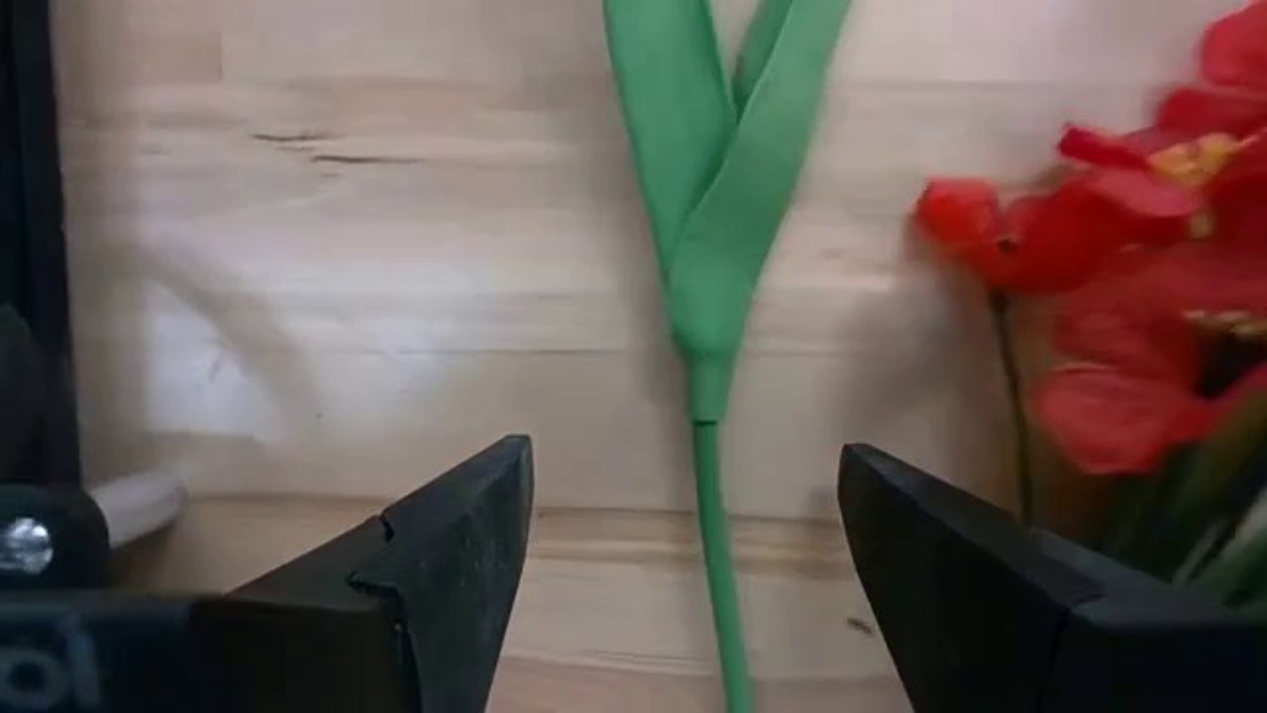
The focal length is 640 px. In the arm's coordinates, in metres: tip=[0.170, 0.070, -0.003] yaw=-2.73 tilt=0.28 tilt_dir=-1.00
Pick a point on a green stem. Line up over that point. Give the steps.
Green stem: at (711, 519)
Where the gripper would land: (696, 470)
Offset right in the picture: about 0.003 m
Offset up in the picture: about -0.009 m
Picture right, in the arm's axes = (cos(yaw), sin(yaw)) = (cos(-2.73), sin(-2.73)) = (-0.916, -0.400)
Picture up, in the arm's axes = (-sin(yaw), cos(yaw)) = (0.400, -0.916)
Move = offset right * picture right + offset up * picture up = 0.003 * (-0.916, -0.400) + (-0.009) * (0.400, -0.916) = (-0.006, 0.007) m
Target = tip + move = (0.170, 0.070) + (-0.006, 0.007) = (0.164, 0.077) m
Length of the move = sqrt((-0.006)^2 + 0.007^2) = 0.009 m
Lined up before moving (within 0.02 m)? 0.009 < 0.02, so yes
